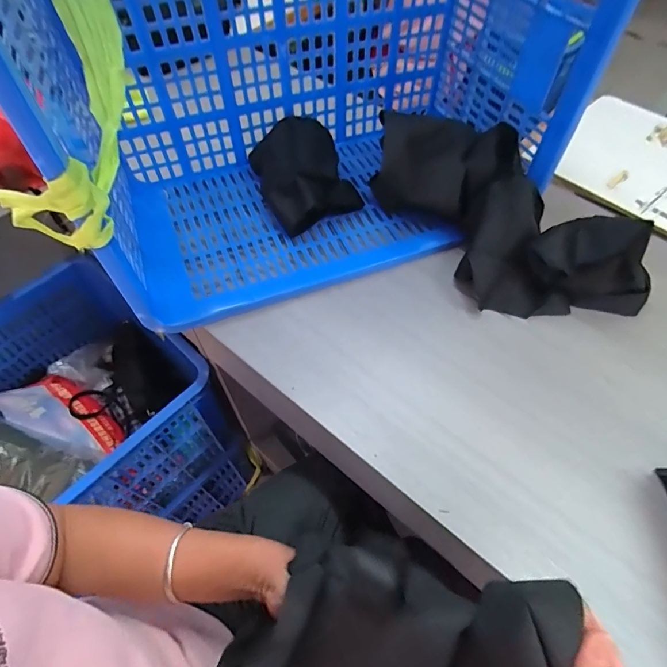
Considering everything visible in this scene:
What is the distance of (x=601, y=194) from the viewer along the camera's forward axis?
0.696 meters

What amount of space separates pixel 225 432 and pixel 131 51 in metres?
0.677

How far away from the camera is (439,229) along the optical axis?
639 mm

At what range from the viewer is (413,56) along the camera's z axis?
70.4 centimetres

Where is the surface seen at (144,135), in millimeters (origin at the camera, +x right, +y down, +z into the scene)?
(-288, -302, 634)

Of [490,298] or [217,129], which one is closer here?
[490,298]

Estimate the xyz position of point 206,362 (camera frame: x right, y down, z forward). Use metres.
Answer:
(-0.213, 0.049, 0.697)

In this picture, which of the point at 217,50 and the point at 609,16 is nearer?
the point at 609,16

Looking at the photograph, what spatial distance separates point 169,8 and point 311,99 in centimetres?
23.7

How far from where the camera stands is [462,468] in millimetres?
472

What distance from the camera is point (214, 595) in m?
0.356

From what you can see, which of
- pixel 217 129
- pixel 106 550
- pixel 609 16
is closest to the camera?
pixel 106 550

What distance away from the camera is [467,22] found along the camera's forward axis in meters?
0.637

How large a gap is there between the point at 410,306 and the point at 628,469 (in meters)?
0.315

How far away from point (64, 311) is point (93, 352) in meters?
0.140

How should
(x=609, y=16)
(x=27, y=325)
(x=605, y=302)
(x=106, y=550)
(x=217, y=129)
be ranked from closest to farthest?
(x=106, y=550) → (x=609, y=16) → (x=605, y=302) → (x=217, y=129) → (x=27, y=325)

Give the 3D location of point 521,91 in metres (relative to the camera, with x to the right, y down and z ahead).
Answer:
(0.274, -0.353, 0.606)

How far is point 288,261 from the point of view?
623 mm

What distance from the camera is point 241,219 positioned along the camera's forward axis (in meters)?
0.669

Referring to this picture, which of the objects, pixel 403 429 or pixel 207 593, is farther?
pixel 403 429

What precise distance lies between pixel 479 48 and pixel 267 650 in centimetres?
78.9

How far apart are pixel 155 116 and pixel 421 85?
1.511 feet

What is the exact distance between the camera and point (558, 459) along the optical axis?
18.87 inches
